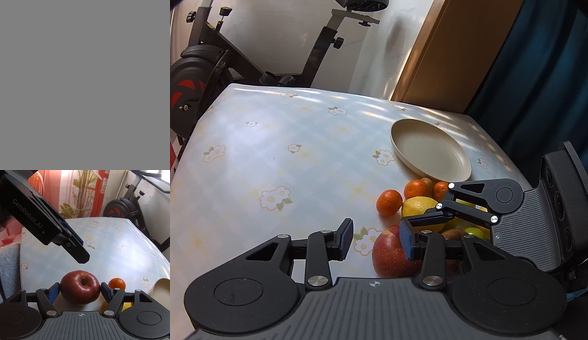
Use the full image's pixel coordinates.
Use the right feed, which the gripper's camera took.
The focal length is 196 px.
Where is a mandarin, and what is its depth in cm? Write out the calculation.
Position in the image: (388, 203)
Edges: (379, 213), (398, 192)
Size in the image = sqrt((398 - 379)^2 + (213 - 192)^2) = 28 px
True size: about 4.0 cm
Depth = focal length * true size / size in the image = 196 * 4.0 / 28 = 28.0 cm
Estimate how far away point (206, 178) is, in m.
0.21
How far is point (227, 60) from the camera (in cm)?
51.0
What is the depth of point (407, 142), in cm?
41.9
